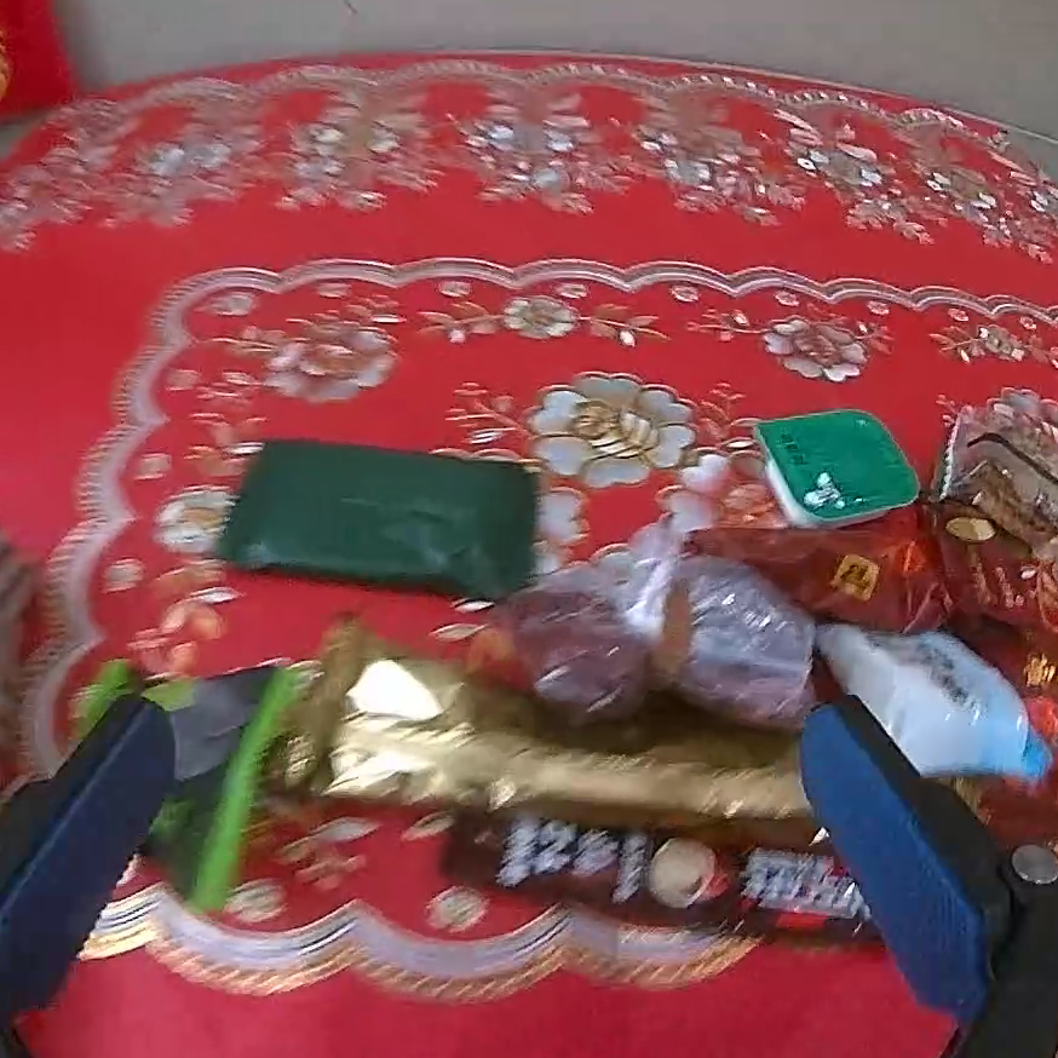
Question: Guess the length of the matte green pouch at pixel (322,510). Give it in inches. Round it.
Answer: In real life, the matte green pouch at pixel (322,510) is about 4 in long.

Question: Estimate how far from the lens the matte green pouch at pixel (322,510) is. Give it in inches. Round it.
Answer: The z-distance from the camera to the matte green pouch at pixel (322,510) is 9 in.

